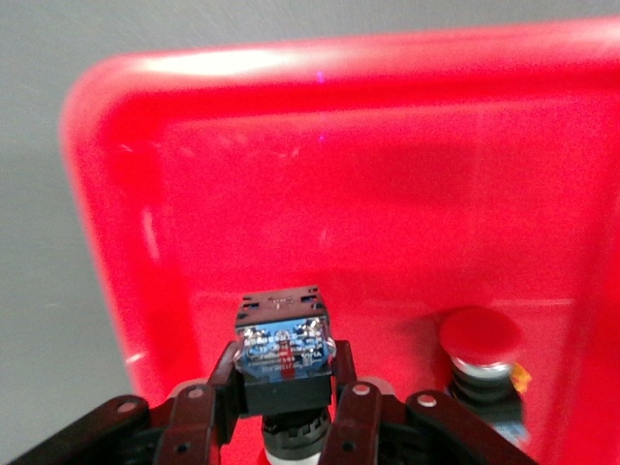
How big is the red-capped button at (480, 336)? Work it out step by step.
Real size ≈ 3.8 cm
Edge pixels: (440, 336), (521, 336)
Apparent size = 521 − 440 = 81 px
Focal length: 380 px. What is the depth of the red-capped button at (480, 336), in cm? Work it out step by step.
Depth = focal length × real size ÷ apparent size = 380 × 3.8 ÷ 81 = 17.8 cm
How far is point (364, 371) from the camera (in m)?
0.21
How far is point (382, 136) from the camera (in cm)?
16.5
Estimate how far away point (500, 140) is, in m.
0.16
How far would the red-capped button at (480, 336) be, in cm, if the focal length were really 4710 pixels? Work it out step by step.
Depth = focal length × real size ÷ apparent size = 4710 × 3.8 ÷ 81 = 221.0 cm
